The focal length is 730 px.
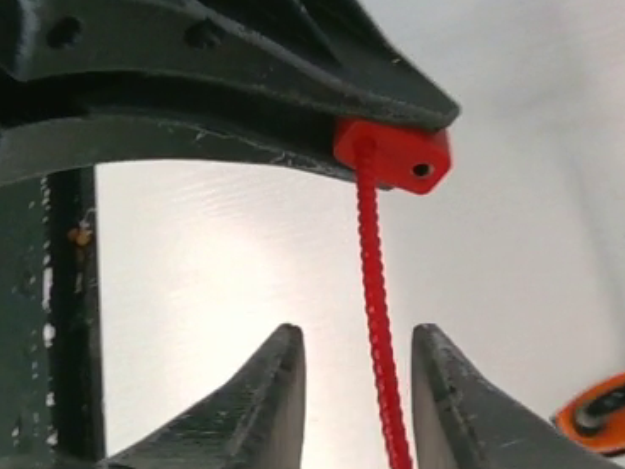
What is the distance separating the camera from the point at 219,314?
320mm

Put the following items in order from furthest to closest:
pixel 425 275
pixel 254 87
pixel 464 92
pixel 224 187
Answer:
pixel 224 187 > pixel 464 92 > pixel 425 275 > pixel 254 87

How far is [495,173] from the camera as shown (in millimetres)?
297

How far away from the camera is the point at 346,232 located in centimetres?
31.2

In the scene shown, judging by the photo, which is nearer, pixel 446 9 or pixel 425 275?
pixel 425 275

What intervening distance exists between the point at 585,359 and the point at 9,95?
207mm

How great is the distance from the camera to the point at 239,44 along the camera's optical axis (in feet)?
0.564

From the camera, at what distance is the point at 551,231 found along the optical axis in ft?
0.922

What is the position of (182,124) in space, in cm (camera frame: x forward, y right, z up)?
(18.6, -3.2, 2.7)

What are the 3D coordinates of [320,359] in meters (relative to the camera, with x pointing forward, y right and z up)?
(0.296, 0.004, -0.051)

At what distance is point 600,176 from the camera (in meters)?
0.281

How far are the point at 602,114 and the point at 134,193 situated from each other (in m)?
0.215

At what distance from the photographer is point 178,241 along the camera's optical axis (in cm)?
33.9

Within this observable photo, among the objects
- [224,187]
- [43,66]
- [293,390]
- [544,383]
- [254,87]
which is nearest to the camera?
[293,390]

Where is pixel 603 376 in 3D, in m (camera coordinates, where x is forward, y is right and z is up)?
(0.257, 0.106, -0.052)

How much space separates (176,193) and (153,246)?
27mm

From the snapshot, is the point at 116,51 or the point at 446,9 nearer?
the point at 116,51

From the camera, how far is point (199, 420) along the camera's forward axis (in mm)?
95

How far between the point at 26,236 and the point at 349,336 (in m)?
0.175

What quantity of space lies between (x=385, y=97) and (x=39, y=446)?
0.229 m

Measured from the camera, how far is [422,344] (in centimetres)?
12.5

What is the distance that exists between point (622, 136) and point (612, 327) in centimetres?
7.8

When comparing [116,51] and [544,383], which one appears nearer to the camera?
[116,51]
